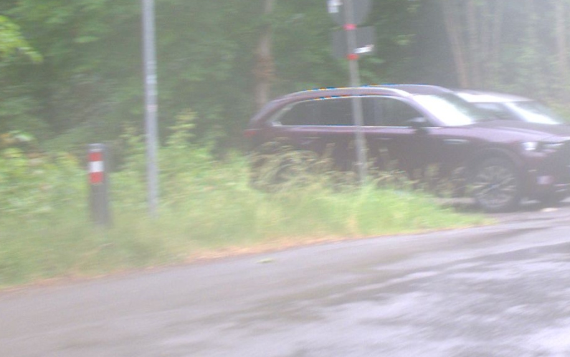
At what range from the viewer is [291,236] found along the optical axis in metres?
19.9

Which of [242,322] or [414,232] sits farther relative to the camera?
[414,232]

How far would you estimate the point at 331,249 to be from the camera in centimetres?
1931

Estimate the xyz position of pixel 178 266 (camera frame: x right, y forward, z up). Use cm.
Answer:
(-88, 1763, -72)

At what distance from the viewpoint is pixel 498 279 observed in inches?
618

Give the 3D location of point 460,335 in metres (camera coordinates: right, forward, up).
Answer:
(1.03, 12.46, -0.91)

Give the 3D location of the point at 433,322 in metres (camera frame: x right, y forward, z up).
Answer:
(0.90, 12.83, -0.86)

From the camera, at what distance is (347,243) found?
66.9 feet

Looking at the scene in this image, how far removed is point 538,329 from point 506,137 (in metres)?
15.9

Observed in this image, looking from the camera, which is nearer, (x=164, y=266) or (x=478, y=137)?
(x=164, y=266)

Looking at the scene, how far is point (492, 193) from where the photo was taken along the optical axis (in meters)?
28.5

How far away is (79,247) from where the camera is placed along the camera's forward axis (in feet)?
56.4

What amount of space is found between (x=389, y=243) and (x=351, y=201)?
1362mm

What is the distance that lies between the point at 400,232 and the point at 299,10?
27.3m

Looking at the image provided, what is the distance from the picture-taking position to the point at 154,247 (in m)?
17.8

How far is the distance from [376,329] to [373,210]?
361 inches

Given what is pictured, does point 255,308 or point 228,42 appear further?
point 228,42

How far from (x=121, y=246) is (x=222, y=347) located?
5460 mm

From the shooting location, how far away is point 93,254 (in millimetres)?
17136

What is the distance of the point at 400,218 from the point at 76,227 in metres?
3.95

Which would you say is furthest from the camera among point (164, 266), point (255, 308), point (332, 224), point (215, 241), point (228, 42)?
point (228, 42)

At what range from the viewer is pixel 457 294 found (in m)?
14.5

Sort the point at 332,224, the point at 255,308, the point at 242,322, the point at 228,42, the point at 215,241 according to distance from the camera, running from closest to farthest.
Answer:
1. the point at 242,322
2. the point at 255,308
3. the point at 215,241
4. the point at 332,224
5. the point at 228,42
